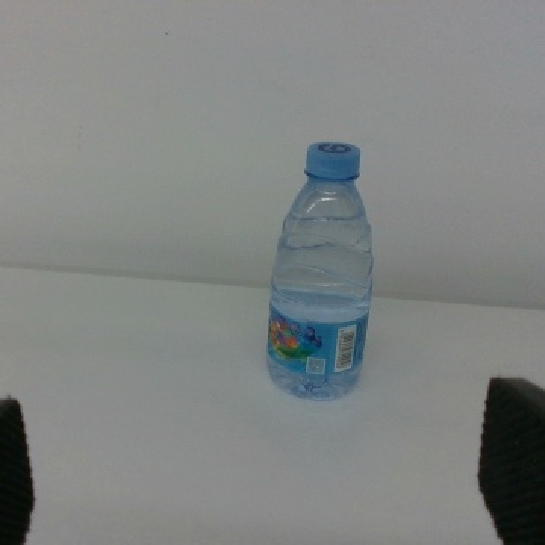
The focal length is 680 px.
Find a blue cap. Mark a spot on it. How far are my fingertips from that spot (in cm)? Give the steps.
Where the fingertips would meet: pixel (262, 460), depth ≈ 11.9 cm
Blue cap: pixel (330, 158), depth ≈ 43.4 cm
Forward = object depth − fingertip depth = 43.4 − 11.9 = 31.5 cm
Right of the fingertips ≈ 6.3 cm
Down from the fingertips ≈ -10.7 cm
Distance = √(forward² + right² + down²) = √(31.5² + 6.3² + (-10.7)²) = 33.9 cm
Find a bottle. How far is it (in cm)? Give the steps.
Pixel: (324, 256)
Edges: (314, 399), (330, 143)
Span in pixels = √((330 − 314)² + (399 − 143)²) = 256 px
Actual span ≈ 17.3 cm
Distance = focal length × actual span ÷ span in pixels = 680 × 17.3 ÷ 256 = 46.0 cm
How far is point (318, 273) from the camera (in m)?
0.44
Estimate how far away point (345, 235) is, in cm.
43.9
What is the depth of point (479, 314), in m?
0.61
